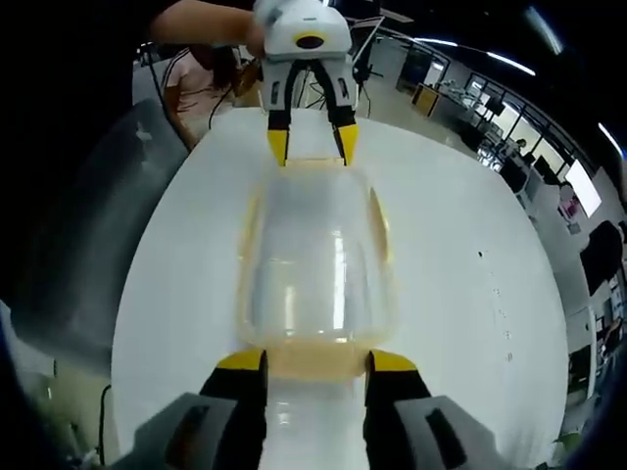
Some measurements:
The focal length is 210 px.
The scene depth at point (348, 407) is 167 millimetres.
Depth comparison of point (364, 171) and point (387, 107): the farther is point (387, 107).
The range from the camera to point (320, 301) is 181 millimetres.
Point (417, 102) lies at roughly 3485 millimetres from the camera.
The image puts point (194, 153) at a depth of 345 millimetres.
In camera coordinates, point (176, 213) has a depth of 260 millimetres.
